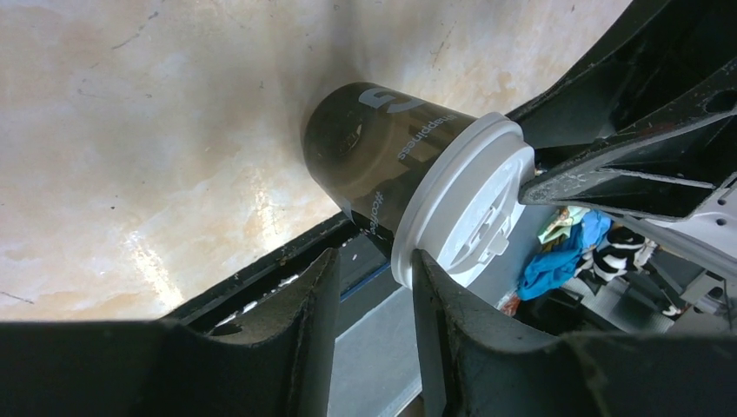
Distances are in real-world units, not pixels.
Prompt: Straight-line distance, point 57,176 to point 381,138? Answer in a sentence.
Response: Going straight from point 57,176 to point 381,138 covers 126 millimetres.

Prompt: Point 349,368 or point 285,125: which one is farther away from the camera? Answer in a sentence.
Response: Of point 349,368 and point 285,125, the more distant from the viewpoint is point 349,368.

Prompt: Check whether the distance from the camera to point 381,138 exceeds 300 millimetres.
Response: no

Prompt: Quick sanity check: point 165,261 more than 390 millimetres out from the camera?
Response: no

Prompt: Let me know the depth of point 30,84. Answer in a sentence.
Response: The estimated depth of point 30,84 from the camera is 119 millimetres.

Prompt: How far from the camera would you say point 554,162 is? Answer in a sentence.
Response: The range from the camera to point 554,162 is 217 millimetres.

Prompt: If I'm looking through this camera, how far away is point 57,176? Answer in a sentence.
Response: The camera sees point 57,176 at a depth of 137 millimetres.

